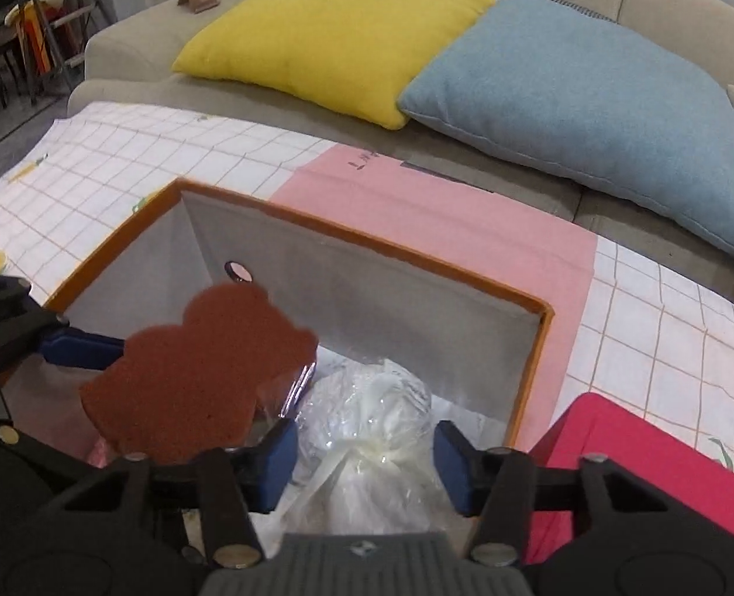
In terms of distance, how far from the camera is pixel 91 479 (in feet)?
0.231

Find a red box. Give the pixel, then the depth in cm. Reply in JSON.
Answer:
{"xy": [636, 458], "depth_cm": 12.9}

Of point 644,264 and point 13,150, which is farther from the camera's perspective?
point 13,150

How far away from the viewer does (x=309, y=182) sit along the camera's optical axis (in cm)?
41.6

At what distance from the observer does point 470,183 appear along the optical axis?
46.4cm

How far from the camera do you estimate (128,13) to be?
5.654 feet

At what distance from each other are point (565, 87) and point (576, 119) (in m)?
0.047

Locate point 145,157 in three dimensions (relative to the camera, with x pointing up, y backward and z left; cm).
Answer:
(17.6, -47.1, 26.9)

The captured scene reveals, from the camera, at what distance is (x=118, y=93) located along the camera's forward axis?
67.8cm

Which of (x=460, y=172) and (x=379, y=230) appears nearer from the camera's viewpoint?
(x=379, y=230)

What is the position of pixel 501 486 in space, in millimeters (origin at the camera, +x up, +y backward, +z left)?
(-36, -76, -26)

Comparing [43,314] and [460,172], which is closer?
[43,314]

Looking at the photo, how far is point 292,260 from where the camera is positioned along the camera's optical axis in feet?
0.793

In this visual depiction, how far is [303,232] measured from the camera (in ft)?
0.724

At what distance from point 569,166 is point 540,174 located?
0.170 ft

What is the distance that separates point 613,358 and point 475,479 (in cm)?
26.1

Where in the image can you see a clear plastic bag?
(367, 417)

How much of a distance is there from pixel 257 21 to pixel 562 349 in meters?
0.584

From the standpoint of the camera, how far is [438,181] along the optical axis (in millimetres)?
424
